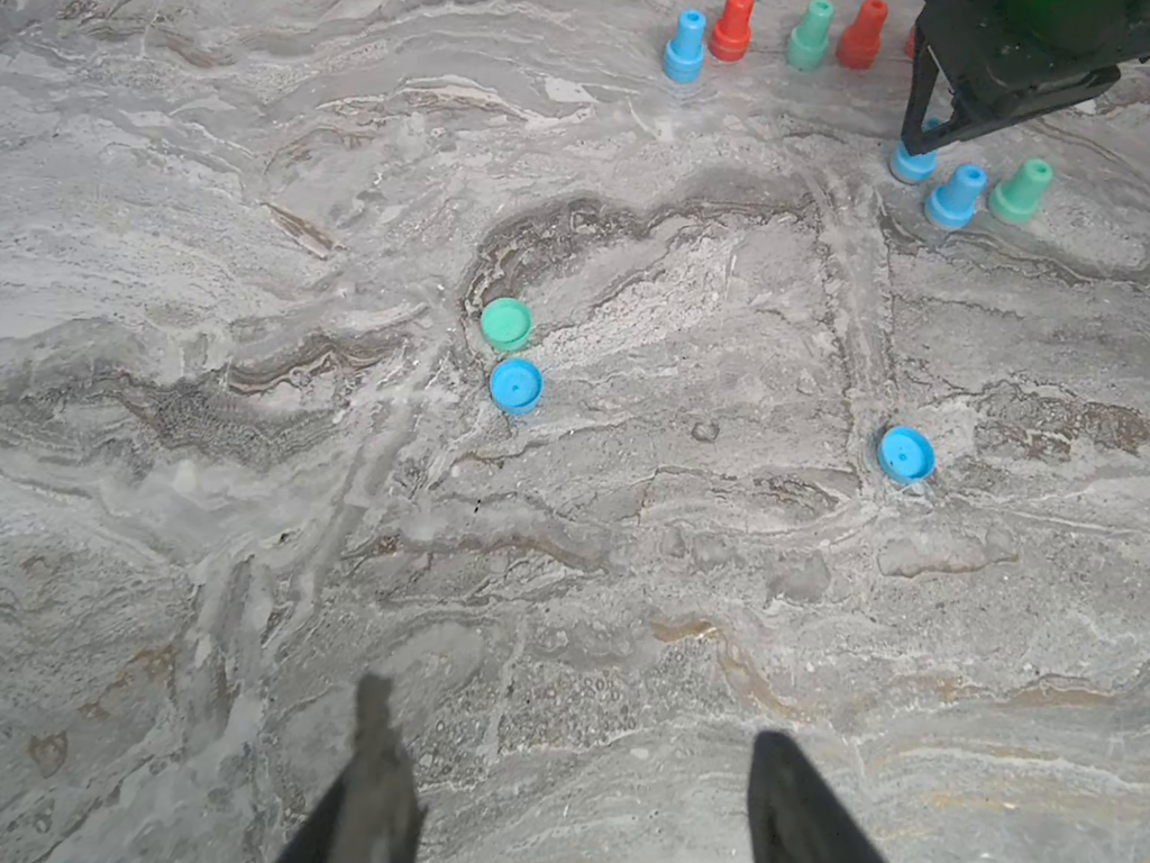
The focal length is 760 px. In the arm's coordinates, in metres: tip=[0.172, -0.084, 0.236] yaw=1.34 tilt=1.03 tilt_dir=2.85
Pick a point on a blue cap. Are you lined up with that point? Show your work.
Blue cap: at (514, 388)
Going straight down, the gripper lands at: (526, 829)
Gap right in the image ≈ -0.012 m
Gap up in the image ≈ 0.177 m
Image right, in the arm's axes = (cos(yaw), sin(yaw)) = (cos(1.34), sin(1.34)) = (0.229, 0.973)
Image up, in the arm's axes = (-sin(yaw), cos(yaw)) = (-0.973, 0.229)
Move = gap right × image right + gap up × image up = -0.012 × (0.229, 0.973) + 0.177 × (-0.973, 0.229) = (-0.175, 0.029) m
New position = tip + move = (0.172, -0.084) + (-0.175, 0.029) = (-0.003, -0.055) m
Length of the move = √((-0.175)² + 0.029²) = 0.177 m
Lined up (within 0.02 m)? 0.177 ≥ 0.02, so no
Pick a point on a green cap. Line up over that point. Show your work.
Green cap: at (503, 324)
Going straight down, the gripper lands at: (526, 829)
Gap right in the image ≈ -0.019 m
Gap up in the image ≈ 0.213 m
Image right, in the arm's axes = (cos(yaw), sin(yaw)) = (cos(1.34), sin(1.34)) = (0.229, 0.973)
Image up, in the arm's axes = (-sin(yaw), cos(yaw)) = (-0.973, 0.229)
Move = gap right × image right + gap up × image up = -0.019 × (0.229, 0.973) + 0.213 × (-0.973, 0.229) = (-0.212, 0.030) m
New position = tip + move = (0.172, -0.084) + (-0.212, 0.030) = (-0.040, -0.054) m
Length of the move = √((-0.212)² + 0.030²) = 0.214 m
Already lined up (within 0.02 m)? 0.214 ≥ 0.02, so no
